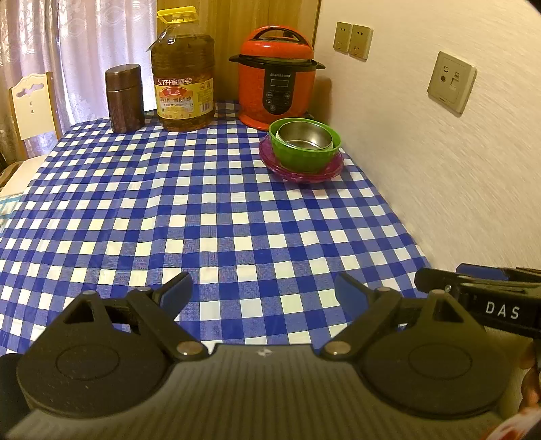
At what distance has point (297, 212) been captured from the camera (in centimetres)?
45.8

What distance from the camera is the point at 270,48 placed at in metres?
0.54

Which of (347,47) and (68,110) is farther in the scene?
(68,110)

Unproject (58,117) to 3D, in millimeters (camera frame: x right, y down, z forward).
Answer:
(-1253, -588, 1065)

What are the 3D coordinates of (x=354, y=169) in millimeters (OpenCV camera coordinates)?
(220, -109, 581)

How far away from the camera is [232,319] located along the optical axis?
1.000 feet

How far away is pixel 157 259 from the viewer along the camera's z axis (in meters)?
0.36

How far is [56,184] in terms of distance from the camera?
1.489ft

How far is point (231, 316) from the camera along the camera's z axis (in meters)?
0.31

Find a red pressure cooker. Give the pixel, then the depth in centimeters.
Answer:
(276,77), 55.7 centimeters

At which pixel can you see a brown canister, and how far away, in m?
(124, 98), 0.579 m

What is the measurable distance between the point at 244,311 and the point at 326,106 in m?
0.65

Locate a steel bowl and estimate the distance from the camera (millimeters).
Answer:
(306,135), 530 millimeters

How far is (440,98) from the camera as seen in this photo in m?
0.32

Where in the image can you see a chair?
[31,104]

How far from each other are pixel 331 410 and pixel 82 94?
1946 mm

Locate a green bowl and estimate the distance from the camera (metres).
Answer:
[306,158], 0.449 metres

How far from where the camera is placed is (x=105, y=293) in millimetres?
303

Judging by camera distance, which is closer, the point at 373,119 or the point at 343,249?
the point at 343,249

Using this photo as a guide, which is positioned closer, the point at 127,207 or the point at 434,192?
the point at 434,192

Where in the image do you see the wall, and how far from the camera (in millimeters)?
[440, 152], 351 millimeters

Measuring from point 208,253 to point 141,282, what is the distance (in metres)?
0.11

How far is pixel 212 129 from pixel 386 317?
685mm
